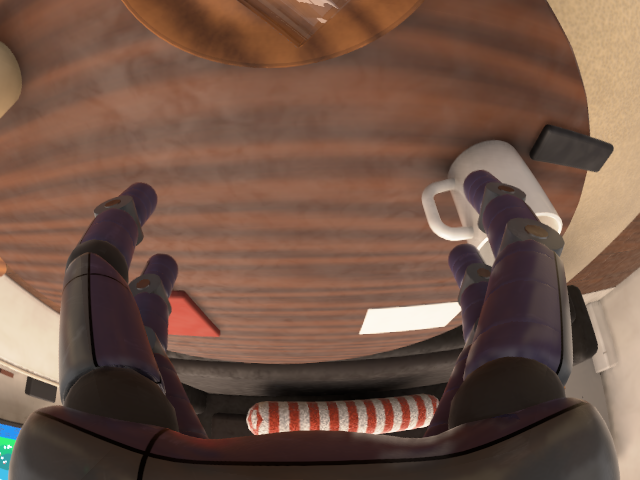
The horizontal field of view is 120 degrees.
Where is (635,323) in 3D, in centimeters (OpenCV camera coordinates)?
(312.6, 82.7, 177.3)

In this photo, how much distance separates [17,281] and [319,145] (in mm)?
2659

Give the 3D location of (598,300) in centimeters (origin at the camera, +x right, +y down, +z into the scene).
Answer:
(310.0, 67.3, 234.7)

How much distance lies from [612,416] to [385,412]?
3214mm

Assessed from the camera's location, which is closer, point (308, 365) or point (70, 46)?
point (70, 46)

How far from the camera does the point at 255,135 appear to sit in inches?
9.51

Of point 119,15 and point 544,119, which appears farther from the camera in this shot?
point 544,119

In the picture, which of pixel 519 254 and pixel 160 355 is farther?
pixel 160 355

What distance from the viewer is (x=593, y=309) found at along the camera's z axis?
7.513 feet

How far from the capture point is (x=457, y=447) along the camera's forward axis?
0.099 feet

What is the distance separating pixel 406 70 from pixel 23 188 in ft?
1.467

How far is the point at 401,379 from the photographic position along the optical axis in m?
1.262

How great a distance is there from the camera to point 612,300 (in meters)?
2.139

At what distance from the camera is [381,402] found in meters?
1.132

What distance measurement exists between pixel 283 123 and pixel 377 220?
0.162 m

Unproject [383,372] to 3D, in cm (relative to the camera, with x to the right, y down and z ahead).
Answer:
(24.6, 51.3, 108.9)

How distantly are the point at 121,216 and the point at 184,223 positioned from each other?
0.802ft

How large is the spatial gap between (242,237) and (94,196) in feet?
0.621

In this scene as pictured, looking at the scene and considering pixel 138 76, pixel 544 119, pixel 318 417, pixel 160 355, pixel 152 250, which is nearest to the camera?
pixel 160 355

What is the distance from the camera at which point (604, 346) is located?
2.044m

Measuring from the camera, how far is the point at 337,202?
31.6 centimetres

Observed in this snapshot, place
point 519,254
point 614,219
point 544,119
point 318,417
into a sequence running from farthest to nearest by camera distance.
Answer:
1. point 614,219
2. point 318,417
3. point 544,119
4. point 519,254

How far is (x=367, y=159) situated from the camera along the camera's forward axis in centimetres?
26.9
